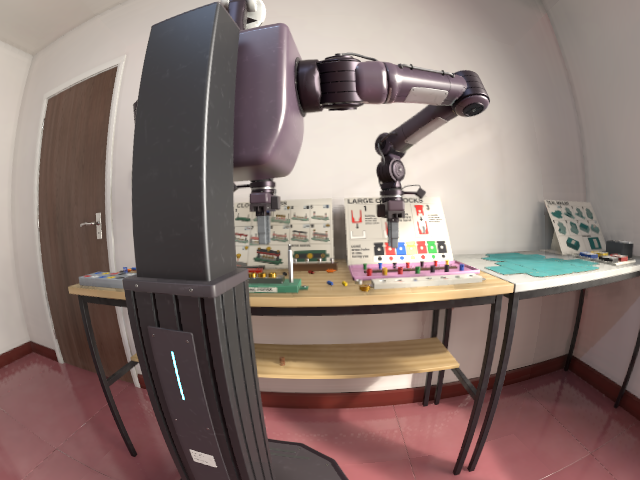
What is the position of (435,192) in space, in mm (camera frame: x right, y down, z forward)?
(526, -217, 1222)

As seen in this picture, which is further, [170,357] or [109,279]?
[109,279]

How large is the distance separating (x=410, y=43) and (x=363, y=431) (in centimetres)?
190.3

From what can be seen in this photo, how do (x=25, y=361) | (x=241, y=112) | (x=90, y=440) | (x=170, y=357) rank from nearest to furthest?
(x=170, y=357)
(x=241, y=112)
(x=90, y=440)
(x=25, y=361)

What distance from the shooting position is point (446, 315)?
1.21 m

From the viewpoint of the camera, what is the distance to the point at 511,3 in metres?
1.08

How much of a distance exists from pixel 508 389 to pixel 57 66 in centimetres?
376.4

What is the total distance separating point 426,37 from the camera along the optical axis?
1149 mm

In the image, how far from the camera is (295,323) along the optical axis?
129.9 cm

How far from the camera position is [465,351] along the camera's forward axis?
4.210 ft

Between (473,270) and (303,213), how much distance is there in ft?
2.24

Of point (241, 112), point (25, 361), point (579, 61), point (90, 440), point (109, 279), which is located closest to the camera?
point (241, 112)

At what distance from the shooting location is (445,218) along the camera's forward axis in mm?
1230

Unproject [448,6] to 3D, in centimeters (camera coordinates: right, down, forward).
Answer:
(72.4, -131.5, 111.8)

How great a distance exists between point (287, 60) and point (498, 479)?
145.1 cm

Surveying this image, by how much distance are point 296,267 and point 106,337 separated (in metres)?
1.39

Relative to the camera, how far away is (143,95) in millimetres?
329

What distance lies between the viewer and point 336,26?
116.3 cm

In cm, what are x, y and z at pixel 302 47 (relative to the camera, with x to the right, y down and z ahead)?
(-8.6, -94.1, 118.1)

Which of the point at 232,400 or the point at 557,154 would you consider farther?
the point at 557,154

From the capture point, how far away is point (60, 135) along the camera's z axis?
4.153ft

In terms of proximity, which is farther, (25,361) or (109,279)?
(25,361)

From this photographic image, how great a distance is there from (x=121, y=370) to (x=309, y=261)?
92.5 cm
